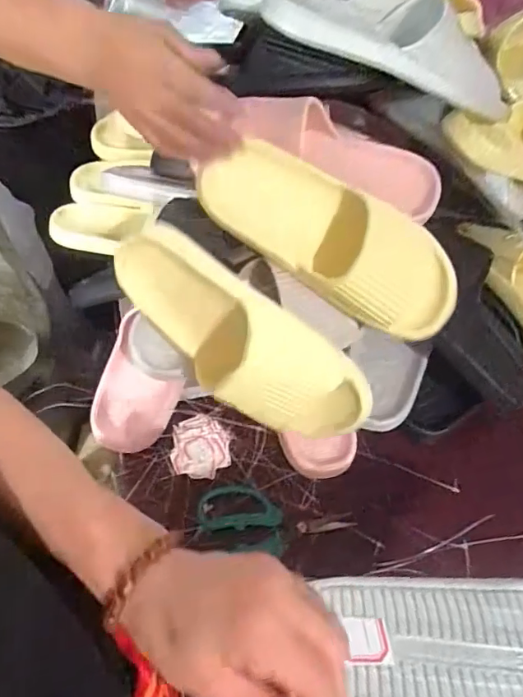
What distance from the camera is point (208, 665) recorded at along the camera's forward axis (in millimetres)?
222

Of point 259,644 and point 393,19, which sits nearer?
point 259,644

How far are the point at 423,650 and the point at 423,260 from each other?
0.311m

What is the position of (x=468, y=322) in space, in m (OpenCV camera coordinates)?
(0.235, -0.029, 0.565)

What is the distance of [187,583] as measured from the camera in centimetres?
24.6

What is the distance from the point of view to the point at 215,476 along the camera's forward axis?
1.675 feet

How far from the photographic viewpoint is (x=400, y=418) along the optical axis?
522mm

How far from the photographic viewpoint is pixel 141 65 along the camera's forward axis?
1.156ft

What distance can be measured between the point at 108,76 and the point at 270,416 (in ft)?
0.989

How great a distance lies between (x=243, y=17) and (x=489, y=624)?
1.873 ft

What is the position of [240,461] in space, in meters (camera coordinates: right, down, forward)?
(-0.022, 0.119, 0.522)

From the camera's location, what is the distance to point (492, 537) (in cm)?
51.8

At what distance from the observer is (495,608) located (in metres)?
0.315

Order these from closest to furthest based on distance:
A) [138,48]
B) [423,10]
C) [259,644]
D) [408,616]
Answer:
[259,644]
[408,616]
[138,48]
[423,10]

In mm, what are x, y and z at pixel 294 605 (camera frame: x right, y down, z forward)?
(16, 126, 244)

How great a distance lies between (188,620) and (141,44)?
0.358 metres

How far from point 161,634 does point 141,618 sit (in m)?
0.012

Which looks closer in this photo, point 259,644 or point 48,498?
point 259,644

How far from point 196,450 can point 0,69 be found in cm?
64.7

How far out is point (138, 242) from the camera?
44.8 cm

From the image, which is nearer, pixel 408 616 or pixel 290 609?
pixel 290 609

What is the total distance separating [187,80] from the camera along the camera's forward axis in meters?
0.369

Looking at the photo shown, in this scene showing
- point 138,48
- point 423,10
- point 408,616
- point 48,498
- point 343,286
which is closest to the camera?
point 48,498
